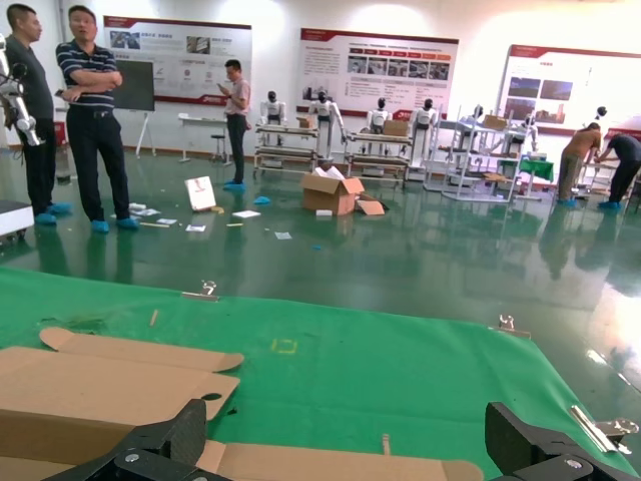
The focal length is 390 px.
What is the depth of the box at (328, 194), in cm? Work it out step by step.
Physical size ≈ 58.6 cm
Opposite edges: (303, 192), (354, 197)
Size in pixels = √((354 − 303)² + (197 − 192)²) = 51 px
Depth = focal length × physical size ÷ size in pixels = 390 × 58.6 ÷ 51 = 448.1 cm
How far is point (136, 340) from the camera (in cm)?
61.5
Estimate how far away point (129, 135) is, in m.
6.226
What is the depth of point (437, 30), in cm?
504.0
